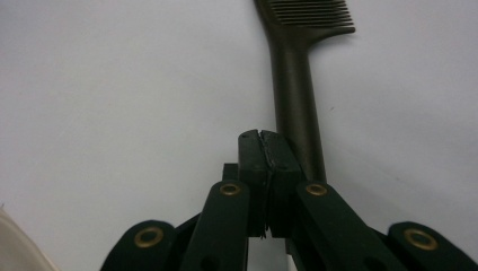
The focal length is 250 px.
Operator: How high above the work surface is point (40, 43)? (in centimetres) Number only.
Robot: 0
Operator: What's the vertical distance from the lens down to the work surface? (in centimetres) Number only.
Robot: 12
